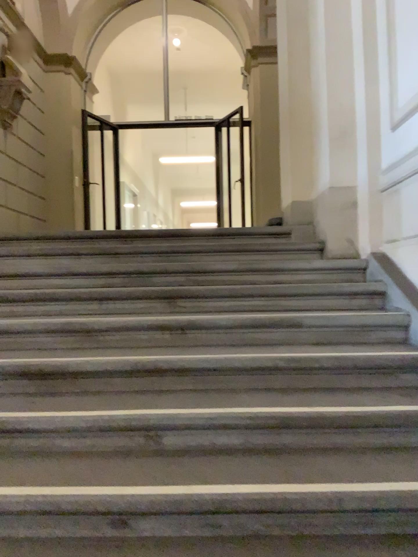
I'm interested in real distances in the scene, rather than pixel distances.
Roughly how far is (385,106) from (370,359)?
1572 mm

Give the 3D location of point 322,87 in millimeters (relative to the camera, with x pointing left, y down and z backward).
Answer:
(-757, -1281, -3148)

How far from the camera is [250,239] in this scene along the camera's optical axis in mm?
3492

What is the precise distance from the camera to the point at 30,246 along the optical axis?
331 centimetres

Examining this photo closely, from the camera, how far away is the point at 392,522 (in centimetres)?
137

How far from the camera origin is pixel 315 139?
3314 millimetres

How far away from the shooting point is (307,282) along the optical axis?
2742 mm

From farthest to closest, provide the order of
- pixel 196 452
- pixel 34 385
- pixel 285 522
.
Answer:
pixel 34 385 > pixel 196 452 > pixel 285 522

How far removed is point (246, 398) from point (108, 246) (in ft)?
6.18

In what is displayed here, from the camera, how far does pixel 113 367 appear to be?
6.77 feet

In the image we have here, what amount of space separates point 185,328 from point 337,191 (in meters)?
1.45

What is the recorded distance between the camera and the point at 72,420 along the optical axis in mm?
1710

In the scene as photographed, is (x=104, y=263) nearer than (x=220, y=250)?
Yes

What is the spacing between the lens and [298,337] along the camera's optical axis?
2.26 meters

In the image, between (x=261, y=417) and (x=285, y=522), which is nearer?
(x=285, y=522)

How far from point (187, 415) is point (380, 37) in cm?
250

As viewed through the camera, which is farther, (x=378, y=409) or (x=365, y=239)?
(x=365, y=239)

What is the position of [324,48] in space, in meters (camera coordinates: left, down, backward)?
(-0.77, -1.55, -3.15)

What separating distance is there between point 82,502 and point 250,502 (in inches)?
19.3

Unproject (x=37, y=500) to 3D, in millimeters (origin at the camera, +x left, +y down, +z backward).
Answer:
(508, 657, -1372)

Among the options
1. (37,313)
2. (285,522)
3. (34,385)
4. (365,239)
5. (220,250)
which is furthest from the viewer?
(220,250)

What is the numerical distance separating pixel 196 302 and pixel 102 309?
0.51 m

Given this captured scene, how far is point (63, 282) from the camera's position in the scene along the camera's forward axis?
277 centimetres
